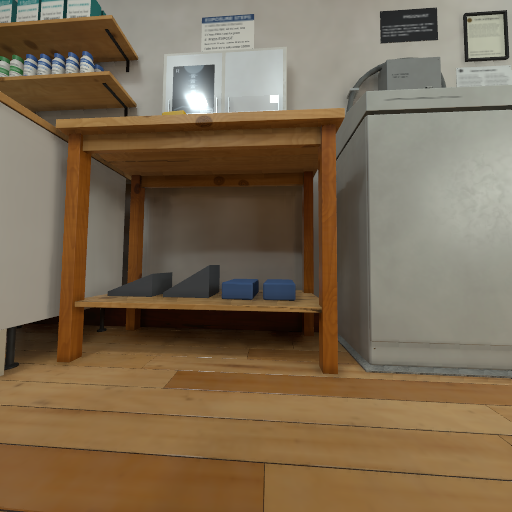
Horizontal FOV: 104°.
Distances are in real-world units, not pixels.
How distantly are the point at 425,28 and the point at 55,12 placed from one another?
215.9cm

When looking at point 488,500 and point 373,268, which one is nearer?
point 488,500

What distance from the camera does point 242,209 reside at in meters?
1.203

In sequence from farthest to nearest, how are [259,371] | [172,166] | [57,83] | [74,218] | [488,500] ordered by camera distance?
[57,83], [172,166], [74,218], [259,371], [488,500]

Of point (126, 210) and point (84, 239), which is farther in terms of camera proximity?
point (126, 210)

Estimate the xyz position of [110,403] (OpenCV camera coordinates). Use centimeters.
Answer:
(-37.9, 38.4, 51.3)

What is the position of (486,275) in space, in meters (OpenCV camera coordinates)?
(0.799, 0.068, 0.682)

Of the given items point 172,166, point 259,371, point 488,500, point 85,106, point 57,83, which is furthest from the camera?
point 85,106

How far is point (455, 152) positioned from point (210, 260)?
118.1cm

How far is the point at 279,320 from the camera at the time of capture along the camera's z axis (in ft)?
3.547

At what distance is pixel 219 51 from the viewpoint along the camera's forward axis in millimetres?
1163

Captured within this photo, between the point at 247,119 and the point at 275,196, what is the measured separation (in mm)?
541

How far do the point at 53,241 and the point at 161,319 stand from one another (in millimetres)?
603

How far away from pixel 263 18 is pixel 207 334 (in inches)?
76.89

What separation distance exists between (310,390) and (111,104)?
1866 millimetres

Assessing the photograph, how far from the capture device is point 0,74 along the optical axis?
1131 mm

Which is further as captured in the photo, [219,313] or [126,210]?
[126,210]

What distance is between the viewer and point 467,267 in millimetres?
687

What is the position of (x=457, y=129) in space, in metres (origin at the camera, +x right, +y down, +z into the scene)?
(0.728, -0.457, 0.710)

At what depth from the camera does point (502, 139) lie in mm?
699

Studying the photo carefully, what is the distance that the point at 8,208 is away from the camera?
642mm

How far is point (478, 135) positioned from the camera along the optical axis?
70.5cm

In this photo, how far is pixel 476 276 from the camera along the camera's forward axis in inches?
26.94
